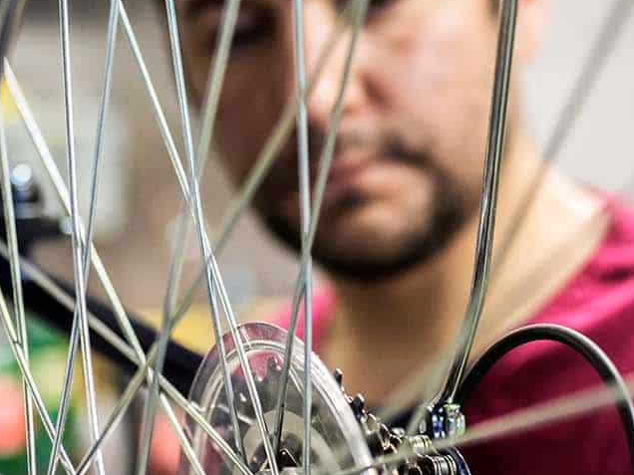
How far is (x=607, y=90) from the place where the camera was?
1.66 m

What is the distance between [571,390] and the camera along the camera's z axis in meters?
0.66

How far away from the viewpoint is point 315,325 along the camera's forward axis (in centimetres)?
103

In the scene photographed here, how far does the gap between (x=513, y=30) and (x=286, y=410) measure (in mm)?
119

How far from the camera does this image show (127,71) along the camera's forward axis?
2045 millimetres

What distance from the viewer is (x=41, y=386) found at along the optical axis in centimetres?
179

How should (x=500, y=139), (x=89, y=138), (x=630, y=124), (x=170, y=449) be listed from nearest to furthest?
(x=500, y=139)
(x=170, y=449)
(x=630, y=124)
(x=89, y=138)

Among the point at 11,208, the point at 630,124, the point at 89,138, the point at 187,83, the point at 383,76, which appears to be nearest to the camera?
the point at 11,208

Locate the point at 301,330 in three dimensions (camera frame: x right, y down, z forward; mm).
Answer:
(-5, 31, 500)

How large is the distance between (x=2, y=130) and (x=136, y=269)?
1682mm

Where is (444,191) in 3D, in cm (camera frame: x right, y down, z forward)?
(7, -2, 78)

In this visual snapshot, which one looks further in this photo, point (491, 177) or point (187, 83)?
point (187, 83)

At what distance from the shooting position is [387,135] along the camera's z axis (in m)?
0.78

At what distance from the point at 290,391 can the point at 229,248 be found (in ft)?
5.24

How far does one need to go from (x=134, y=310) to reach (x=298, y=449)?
0.19 metres

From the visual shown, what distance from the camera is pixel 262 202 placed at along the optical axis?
0.91m

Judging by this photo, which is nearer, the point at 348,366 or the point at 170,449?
the point at 348,366

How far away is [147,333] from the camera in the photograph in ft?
1.71

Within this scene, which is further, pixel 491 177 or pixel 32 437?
pixel 32 437

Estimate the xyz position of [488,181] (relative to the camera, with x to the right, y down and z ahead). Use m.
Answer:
(0.04, -0.01, 0.34)

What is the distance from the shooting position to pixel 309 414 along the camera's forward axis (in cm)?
36

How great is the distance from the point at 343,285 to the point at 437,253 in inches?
3.2

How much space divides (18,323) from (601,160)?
1213mm
